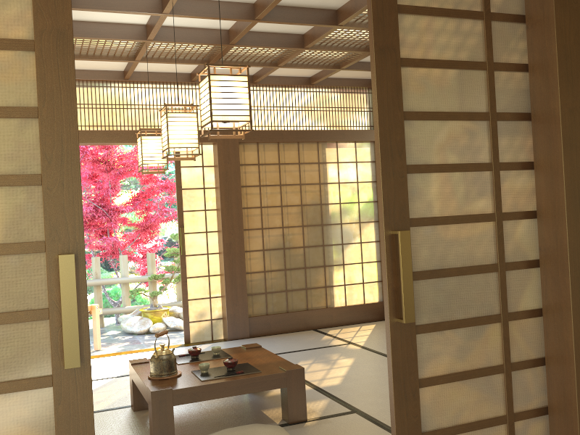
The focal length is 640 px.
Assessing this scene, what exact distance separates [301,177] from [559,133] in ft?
18.2

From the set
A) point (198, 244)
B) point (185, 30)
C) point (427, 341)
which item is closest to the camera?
point (427, 341)

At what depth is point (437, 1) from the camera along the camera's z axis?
87.2 inches

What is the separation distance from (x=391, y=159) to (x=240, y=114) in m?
1.42

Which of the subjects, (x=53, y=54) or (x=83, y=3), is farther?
(x=83, y=3)

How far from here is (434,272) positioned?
7.16ft

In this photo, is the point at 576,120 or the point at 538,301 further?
the point at 538,301

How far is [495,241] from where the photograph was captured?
2285 mm

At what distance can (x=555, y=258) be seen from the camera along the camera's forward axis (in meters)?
2.23

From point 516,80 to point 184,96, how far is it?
5.31 meters

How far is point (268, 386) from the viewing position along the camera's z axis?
4146 mm

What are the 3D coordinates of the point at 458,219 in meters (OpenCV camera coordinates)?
(0.59, 0.01, 2.22)

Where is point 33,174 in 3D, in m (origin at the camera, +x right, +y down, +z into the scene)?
(-0.68, -0.12, 1.73)

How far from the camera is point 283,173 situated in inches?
299

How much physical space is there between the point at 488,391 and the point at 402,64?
118 centimetres

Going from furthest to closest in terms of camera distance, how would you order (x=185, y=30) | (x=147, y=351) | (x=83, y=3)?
(x=147, y=351)
(x=185, y=30)
(x=83, y=3)

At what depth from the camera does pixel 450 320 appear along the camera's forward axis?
7.24 ft

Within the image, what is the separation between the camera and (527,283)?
91.9 inches

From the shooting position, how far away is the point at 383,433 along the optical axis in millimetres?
3906

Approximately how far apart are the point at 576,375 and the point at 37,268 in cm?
175

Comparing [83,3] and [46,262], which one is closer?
[46,262]

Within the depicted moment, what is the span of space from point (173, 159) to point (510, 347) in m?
2.87

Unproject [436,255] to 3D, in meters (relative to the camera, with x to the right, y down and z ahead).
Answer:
(0.50, 0.13, 2.19)
